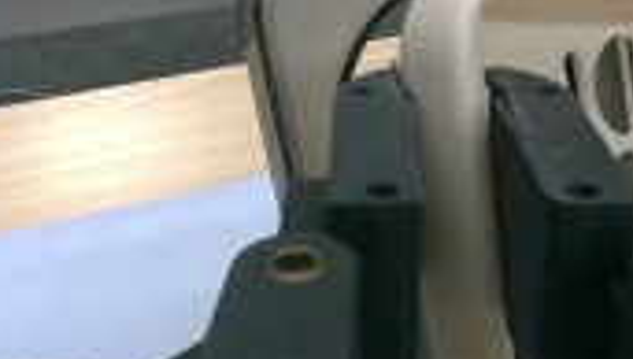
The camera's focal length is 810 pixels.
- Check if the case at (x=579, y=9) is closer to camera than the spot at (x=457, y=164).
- no
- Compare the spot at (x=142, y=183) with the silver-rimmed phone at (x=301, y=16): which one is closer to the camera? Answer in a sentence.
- In this photo, of the spot at (x=142, y=183) and the silver-rimmed phone at (x=301, y=16), the one closer to the camera is the silver-rimmed phone at (x=301, y=16).
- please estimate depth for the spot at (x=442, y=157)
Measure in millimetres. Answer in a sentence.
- The estimated depth of the spot at (x=442, y=157) from the camera is 100 millimetres.
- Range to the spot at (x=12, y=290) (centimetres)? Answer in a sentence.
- The estimated depth of the spot at (x=12, y=290) from the camera is 26.2 centimetres.
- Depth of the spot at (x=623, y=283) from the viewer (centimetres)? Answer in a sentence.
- Looking through the camera, the spot at (x=623, y=283) is about 7.4 centimetres away.
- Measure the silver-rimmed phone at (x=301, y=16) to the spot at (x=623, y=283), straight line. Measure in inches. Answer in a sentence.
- A straight line from the silver-rimmed phone at (x=301, y=16) to the spot at (x=623, y=283) would be 2.4 inches long.
